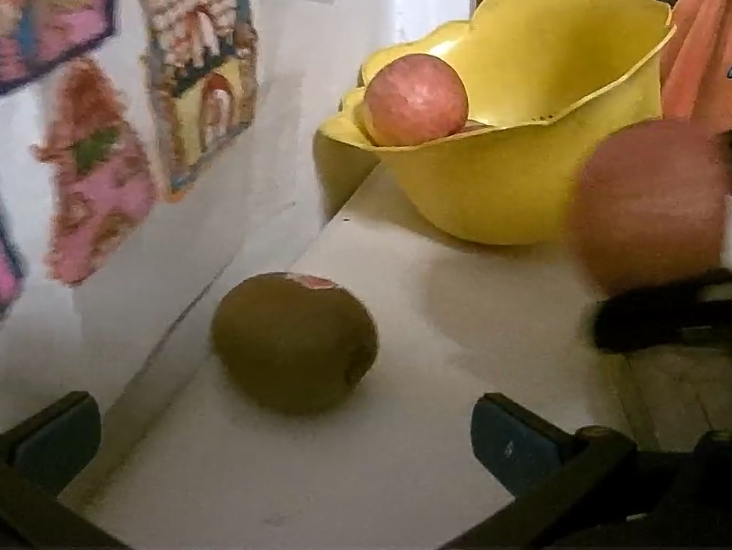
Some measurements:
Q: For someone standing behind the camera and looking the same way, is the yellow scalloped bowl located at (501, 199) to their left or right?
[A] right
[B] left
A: A
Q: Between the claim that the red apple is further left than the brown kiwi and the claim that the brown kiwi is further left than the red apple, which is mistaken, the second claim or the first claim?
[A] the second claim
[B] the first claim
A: B
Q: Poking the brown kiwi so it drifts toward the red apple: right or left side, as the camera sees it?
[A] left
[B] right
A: A
